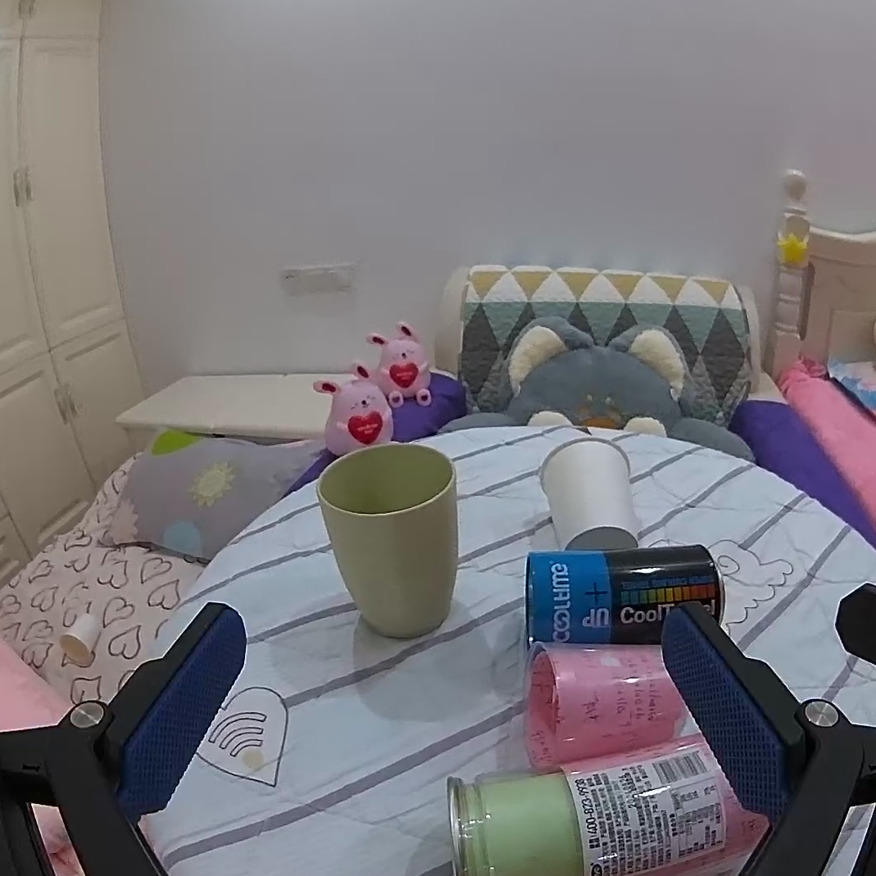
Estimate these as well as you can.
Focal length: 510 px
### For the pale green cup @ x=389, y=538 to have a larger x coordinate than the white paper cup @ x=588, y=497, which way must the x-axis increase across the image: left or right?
Left.

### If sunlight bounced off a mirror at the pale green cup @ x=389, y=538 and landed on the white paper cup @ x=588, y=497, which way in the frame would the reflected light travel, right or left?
Right.

